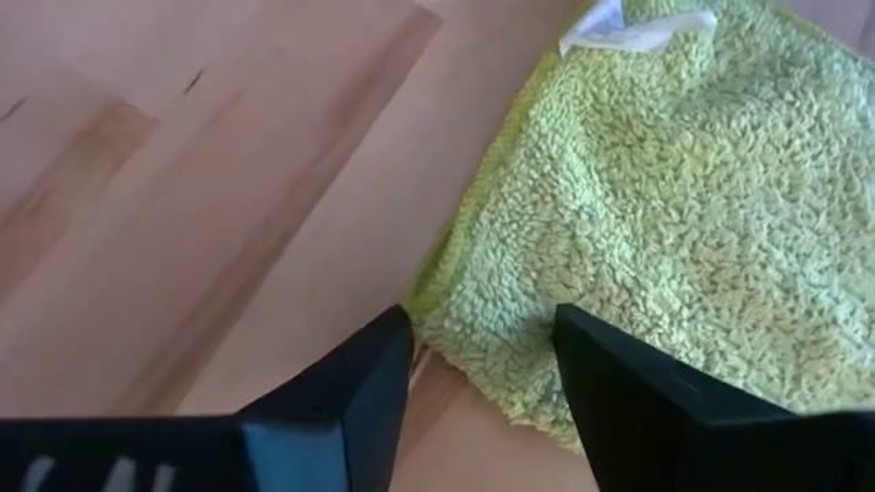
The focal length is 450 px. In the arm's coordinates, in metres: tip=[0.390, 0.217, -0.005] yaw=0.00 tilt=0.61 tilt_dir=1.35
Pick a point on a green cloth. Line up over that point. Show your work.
Green cloth: pixel (666, 209)
Going straight down, the gripper lands at: (481, 323)
Gap right in the picture ≈ 0.052 m
Gap up in the picture ≈ 0.032 m
Picture right, in the arm's axes = (cos(yaw), sin(yaw)) = (cos(0.00), sin(0.00)) = (1.000, 0.000)
Picture up, in the arm's axes = (-sin(yaw), cos(yaw)) = (0.000, 1.000)
Move = gap right * picture right + gap up * picture up = 0.052 * (1.000, 0.000) + 0.032 * (0.000, 1.000) = (0.052, 0.032) m
Target = tip + move = (0.390, 0.217) + (0.052, 0.032) = (0.442, 0.249) m
Distance to move = sqrt(0.052^2 + 0.032^2) = 0.061 m
Lined up before moving (within 0.02 m)? 0.061 >= 0.02, so no
